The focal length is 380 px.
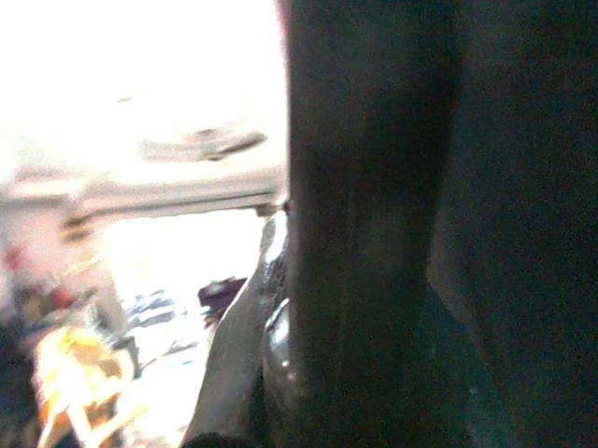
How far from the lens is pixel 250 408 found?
5.4 centimetres

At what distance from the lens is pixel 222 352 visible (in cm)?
6.2

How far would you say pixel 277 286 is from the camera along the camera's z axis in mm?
65

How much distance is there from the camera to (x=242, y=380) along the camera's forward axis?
0.185 ft

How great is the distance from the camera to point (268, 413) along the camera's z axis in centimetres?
5.6

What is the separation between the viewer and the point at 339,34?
0.156ft

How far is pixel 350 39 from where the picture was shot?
0.156 feet

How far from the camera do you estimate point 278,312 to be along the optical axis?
0.189 ft

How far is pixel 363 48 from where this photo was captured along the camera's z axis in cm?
4.8
